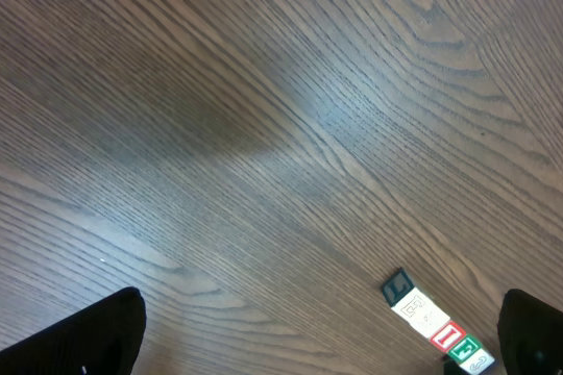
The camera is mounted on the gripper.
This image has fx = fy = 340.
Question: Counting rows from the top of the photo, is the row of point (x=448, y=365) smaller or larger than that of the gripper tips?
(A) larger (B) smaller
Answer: A

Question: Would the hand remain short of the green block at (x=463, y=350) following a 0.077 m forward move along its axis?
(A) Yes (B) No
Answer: A

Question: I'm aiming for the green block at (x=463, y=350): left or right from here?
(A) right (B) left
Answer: A

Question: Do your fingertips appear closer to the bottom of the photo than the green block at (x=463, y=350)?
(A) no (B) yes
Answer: A

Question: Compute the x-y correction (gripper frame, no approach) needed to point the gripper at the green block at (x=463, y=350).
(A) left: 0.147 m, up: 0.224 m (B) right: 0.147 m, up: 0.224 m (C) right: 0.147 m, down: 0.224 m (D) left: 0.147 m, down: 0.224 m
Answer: C

